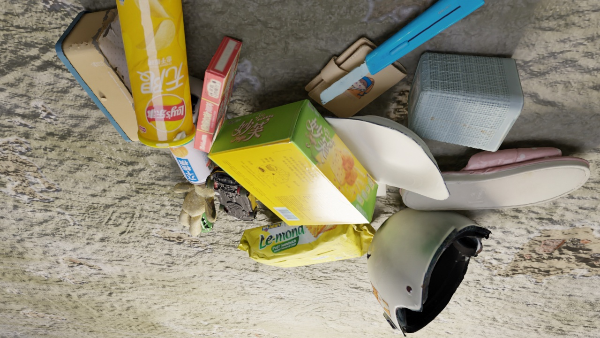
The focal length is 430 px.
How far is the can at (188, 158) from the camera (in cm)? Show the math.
Edges: (184, 144), (205, 183)
Physical size ≈ 7.1 cm
Size in pixels = √((205 − 184)² + (183 − 144)²) = 44 px
Depth = focal length × physical size / size in pixels = 430 × 7.1 / 44 = 69.4 cm
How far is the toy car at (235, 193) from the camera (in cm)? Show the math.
Edges: (207, 177), (254, 218)
Physical size ≈ 10.6 cm
Size in pixels = √((254 − 207)² + (218 − 177)²) = 62 px
Depth = focal length × physical size / size in pixels = 430 × 10.6 / 62 = 73.5 cm
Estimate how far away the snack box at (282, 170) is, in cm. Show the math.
Edges: (243, 116), (368, 222)
Physical size ≈ 23.8 cm
Size in pixels = √((368 − 243)² + (222 − 116)²) = 164 px
Depth = focal length × physical size / size in pixels = 430 × 23.8 / 164 = 62.4 cm
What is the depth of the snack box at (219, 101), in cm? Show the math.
Edges: (228, 36), (203, 151)
Physical size ≈ 15.9 cm
Size in pixels = √((228 − 203)² + (151 − 36)²) = 118 px
Depth = focal length × physical size / size in pixels = 430 × 15.9 / 118 = 57.9 cm
